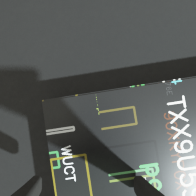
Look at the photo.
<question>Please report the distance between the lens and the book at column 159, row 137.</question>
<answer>13.8 cm</answer>
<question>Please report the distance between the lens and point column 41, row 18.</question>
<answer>17.1 cm</answer>
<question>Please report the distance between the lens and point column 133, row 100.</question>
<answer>13.9 cm</answer>
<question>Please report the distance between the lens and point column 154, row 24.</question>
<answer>17.1 cm</answer>
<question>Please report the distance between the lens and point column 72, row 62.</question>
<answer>16.9 cm</answer>
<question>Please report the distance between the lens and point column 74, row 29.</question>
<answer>17.0 cm</answer>
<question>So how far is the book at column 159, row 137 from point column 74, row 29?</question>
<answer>9.9 cm</answer>
